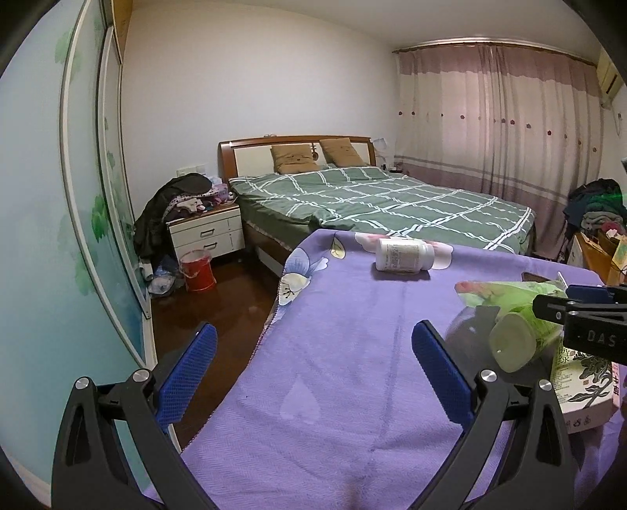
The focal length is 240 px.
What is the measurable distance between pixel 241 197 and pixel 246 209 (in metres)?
0.129

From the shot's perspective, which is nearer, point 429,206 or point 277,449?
point 277,449

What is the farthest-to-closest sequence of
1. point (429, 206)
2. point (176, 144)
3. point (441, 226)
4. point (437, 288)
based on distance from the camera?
point (176, 144), point (429, 206), point (441, 226), point (437, 288)

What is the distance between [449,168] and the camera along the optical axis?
261.5 centimetres

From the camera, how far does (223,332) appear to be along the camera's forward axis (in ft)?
4.208

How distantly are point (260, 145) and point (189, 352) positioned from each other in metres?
2.321

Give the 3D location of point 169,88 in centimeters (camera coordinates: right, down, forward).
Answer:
(-125.2, -150.6, 145.7)

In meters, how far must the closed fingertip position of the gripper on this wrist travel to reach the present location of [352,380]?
0.095

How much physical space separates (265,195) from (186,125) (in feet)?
3.472

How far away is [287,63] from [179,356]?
110.83 inches

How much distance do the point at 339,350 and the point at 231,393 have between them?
107mm

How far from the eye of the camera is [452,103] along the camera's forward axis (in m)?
2.238

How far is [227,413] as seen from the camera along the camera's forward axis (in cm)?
15.3

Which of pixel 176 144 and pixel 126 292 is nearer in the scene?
pixel 126 292

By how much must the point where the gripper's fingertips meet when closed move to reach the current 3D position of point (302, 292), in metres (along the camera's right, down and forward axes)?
(-0.011, 0.008, 0.178)

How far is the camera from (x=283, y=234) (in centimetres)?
140.2

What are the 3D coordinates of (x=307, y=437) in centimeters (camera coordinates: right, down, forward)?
(-0.2, 12.8, 13.8)

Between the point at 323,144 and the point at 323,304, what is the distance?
2.487m

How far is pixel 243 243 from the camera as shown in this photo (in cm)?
195.3

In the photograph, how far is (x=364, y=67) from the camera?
2.408 meters

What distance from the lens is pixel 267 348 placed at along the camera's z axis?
0.221 m

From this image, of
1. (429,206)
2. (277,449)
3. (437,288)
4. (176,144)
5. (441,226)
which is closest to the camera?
(277,449)

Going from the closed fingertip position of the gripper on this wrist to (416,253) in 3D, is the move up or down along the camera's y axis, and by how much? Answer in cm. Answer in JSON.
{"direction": "up", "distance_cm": 4.2}

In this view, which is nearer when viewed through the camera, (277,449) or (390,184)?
(277,449)

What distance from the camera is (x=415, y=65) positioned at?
2360 mm

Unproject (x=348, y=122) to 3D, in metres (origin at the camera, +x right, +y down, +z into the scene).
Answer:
(0.468, -1.660, 2.600)

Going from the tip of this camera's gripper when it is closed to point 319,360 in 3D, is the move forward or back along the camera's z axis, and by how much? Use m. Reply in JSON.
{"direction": "forward", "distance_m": 0.077}
